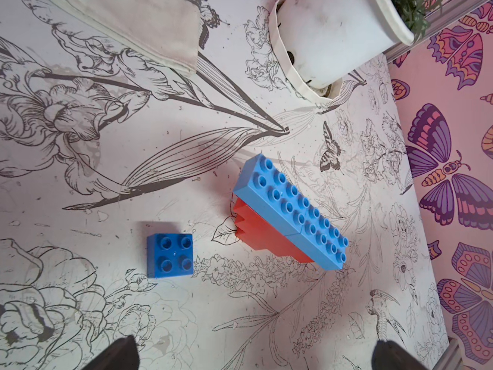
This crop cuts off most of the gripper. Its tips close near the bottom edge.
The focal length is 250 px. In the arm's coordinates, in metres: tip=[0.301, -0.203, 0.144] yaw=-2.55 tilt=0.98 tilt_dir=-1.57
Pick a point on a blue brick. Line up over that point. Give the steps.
Blue brick: at (170, 248)
Where the gripper would land: (146, 324)
Offset right in the picture: about 0.004 m
Offset up in the picture: about 0.052 m
Picture right, in the arm's axes = (cos(yaw), sin(yaw)) = (cos(-2.55), sin(-2.55)) = (-0.830, -0.558)
Picture up, in the arm's axes = (-sin(yaw), cos(yaw)) = (0.558, -0.830)
Move = offset right * picture right + offset up * picture up = 0.004 * (-0.830, -0.558) + 0.052 * (0.558, -0.830) = (0.026, -0.045) m
Target = tip + move = (0.301, -0.203) + (0.026, -0.045) = (0.327, -0.248) m
Distance to move = sqrt(0.026^2 + (-0.045)^2) = 0.052 m
Lined up before the move (within 0.02 m)? 0.052 >= 0.02, so no
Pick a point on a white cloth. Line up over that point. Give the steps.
White cloth: at (150, 21)
Where the gripper would land: (146, 324)
Offset right in the picture: about -0.031 m
Offset up in the picture: about 0.255 m
Picture right, in the arm's axes = (cos(yaw), sin(yaw)) = (cos(-2.55), sin(-2.55)) = (-0.830, -0.558)
Picture up, in the arm's axes = (-sin(yaw), cos(yaw)) = (0.558, -0.830)
Move = offset right * picture right + offset up * picture up = -0.031 * (-0.830, -0.558) + 0.255 * (0.558, -0.830) = (0.168, -0.194) m
Target = tip + move = (0.301, -0.203) + (0.168, -0.194) = (0.469, -0.397) m
Distance to move = sqrt(0.168^2 + (-0.194)^2) = 0.257 m
Lined up before the move (within 0.02 m)? 0.257 >= 0.02, so no
